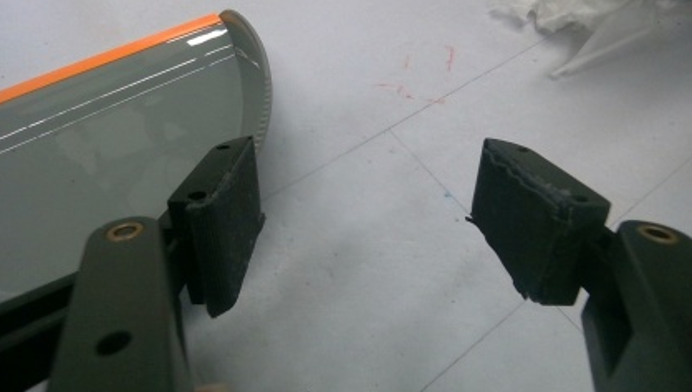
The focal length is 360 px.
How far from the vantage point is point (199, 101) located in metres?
0.178

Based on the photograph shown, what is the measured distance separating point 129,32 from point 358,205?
0.169 metres

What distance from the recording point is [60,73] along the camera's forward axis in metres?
0.183

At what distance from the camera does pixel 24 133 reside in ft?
0.547

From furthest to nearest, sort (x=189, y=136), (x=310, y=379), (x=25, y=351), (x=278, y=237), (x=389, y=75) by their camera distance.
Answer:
1. (x=389, y=75)
2. (x=189, y=136)
3. (x=278, y=237)
4. (x=310, y=379)
5. (x=25, y=351)

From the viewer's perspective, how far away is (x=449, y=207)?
153 mm

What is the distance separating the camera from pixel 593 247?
0.249ft

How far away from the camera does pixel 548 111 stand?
0.582 feet

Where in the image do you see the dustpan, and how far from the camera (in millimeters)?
[120, 133], 168 millimeters

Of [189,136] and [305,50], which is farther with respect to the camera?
[305,50]

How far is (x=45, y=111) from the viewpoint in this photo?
0.172 meters

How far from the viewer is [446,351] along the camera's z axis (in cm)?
12.6

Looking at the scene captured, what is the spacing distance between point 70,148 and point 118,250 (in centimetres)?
12.9

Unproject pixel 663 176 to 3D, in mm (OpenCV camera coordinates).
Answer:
(142, -9, 159)

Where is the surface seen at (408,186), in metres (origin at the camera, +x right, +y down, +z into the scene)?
(0.027, -0.004, 0.158)

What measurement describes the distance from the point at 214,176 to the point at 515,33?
0.196 m

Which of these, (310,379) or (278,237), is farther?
(278,237)

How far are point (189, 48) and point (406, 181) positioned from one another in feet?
0.446
